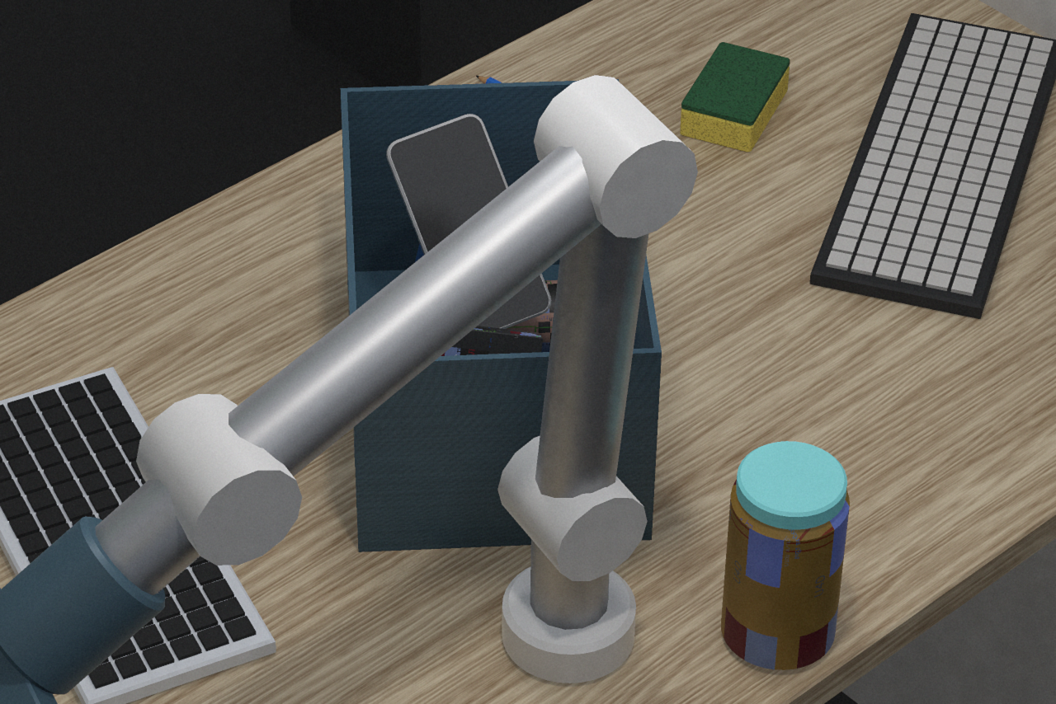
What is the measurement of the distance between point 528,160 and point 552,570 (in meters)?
0.406

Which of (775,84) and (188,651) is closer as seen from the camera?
(188,651)

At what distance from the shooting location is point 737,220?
234.9 cm

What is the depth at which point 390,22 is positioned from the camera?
3917mm

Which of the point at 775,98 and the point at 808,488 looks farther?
the point at 775,98

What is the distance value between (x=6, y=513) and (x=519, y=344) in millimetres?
367

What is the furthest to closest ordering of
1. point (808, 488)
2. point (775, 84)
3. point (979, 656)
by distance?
1. point (979, 656)
2. point (775, 84)
3. point (808, 488)

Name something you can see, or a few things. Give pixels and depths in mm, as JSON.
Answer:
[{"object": "keyboard", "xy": [940, 167], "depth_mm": 2375}]

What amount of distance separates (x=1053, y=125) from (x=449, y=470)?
0.683 metres

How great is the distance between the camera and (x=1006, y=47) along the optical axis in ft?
8.211

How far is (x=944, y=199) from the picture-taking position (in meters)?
2.344

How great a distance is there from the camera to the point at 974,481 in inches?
83.95

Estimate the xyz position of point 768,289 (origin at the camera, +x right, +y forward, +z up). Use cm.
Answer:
(18.0, 228.7, 4.7)

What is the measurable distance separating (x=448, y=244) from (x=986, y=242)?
0.699 metres

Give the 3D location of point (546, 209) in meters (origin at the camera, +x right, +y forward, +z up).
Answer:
(0.010, 1.728, 0.081)

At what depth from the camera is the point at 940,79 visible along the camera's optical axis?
96.96 inches

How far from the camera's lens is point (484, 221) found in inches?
68.06

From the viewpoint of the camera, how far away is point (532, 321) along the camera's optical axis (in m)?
2.188
